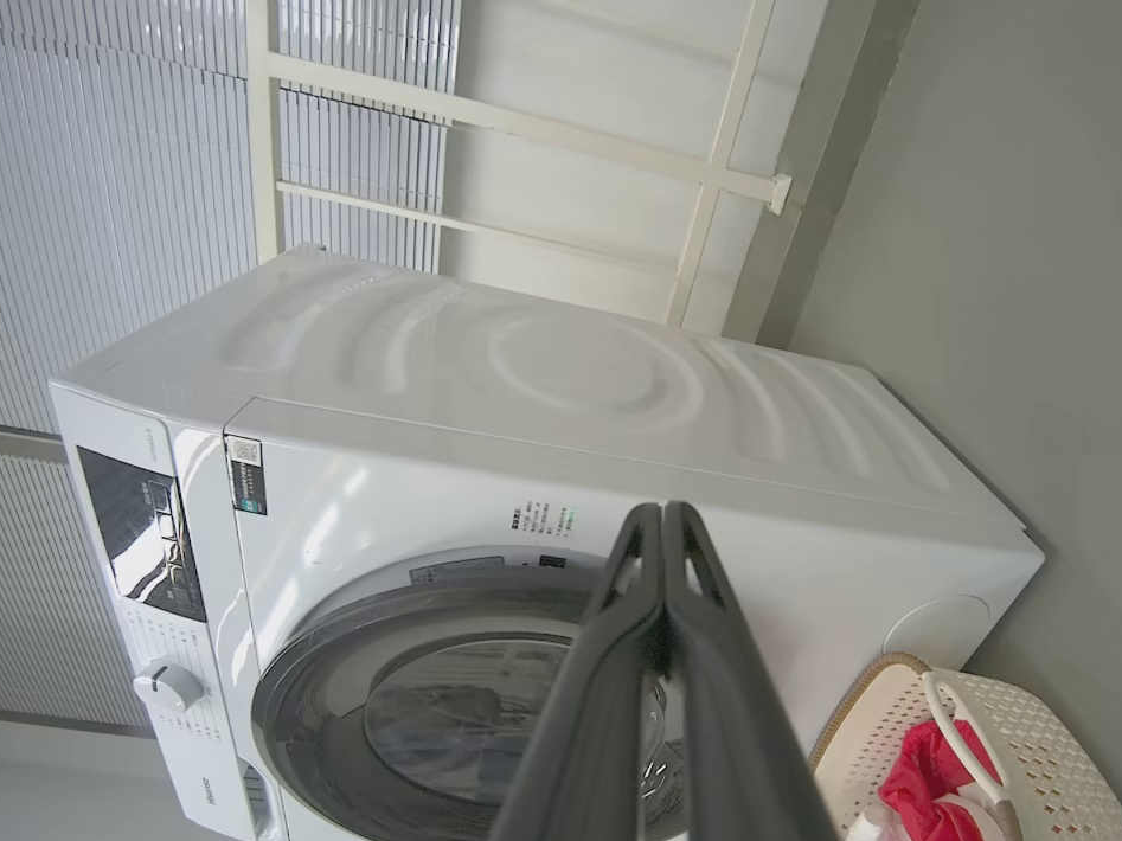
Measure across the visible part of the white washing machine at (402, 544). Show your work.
Physical size ≈ 88.6 cm
Edge pixels: (123, 632), (886, 393)
Size in the image = √((886 − 123)² + (632 − 393)²) = 800 px
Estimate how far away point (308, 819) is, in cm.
65.9
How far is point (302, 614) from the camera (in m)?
0.50
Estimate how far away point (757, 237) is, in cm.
131.4
